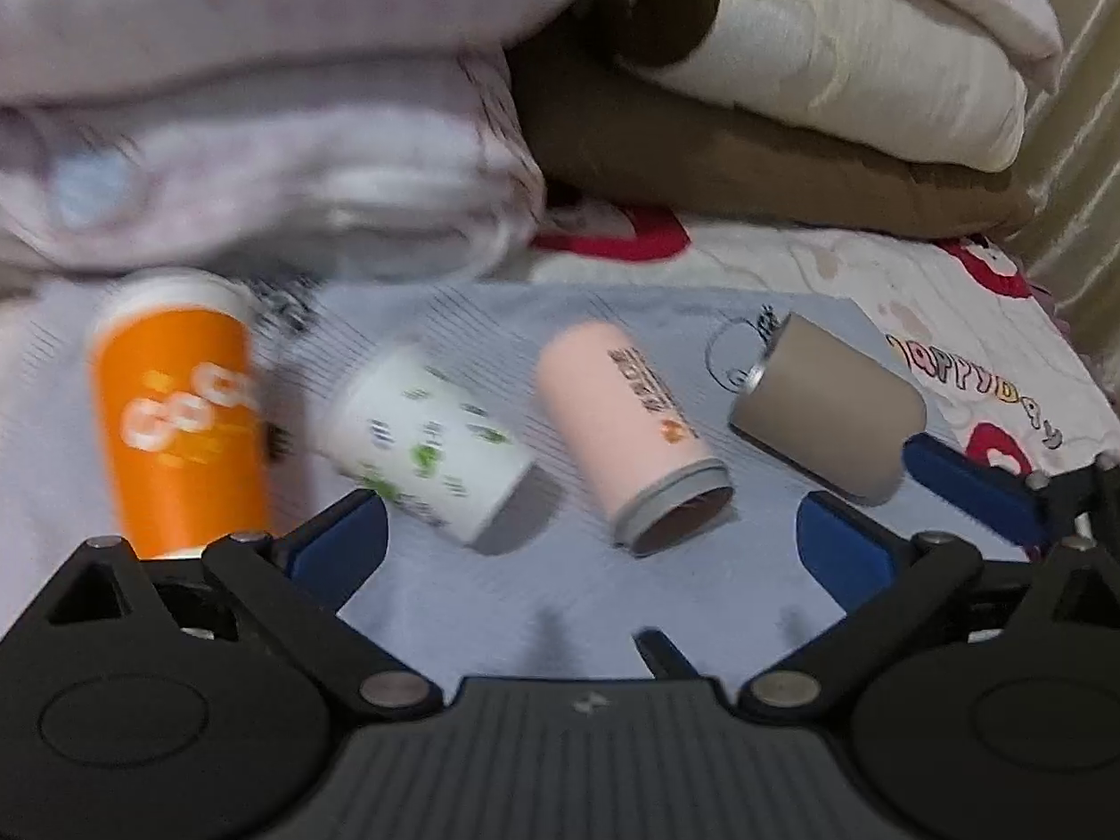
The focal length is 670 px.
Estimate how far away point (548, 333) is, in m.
0.398
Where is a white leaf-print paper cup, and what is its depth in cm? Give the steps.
Position in the image: (401, 428)
Opposite edges: (346, 379), (499, 511)
Size in pixels = √((499 − 346)² + (511 − 379)²) = 202 px
True size ≈ 8.2 cm
Distance = focal length × true size ÷ size in pixels = 670 × 8.2 ÷ 202 = 27.2 cm
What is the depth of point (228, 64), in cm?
28.2
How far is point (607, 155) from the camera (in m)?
0.495
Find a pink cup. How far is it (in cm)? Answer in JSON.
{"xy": [654, 477], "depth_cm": 28.0}
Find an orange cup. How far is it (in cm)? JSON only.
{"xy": [174, 388], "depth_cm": 22.1}
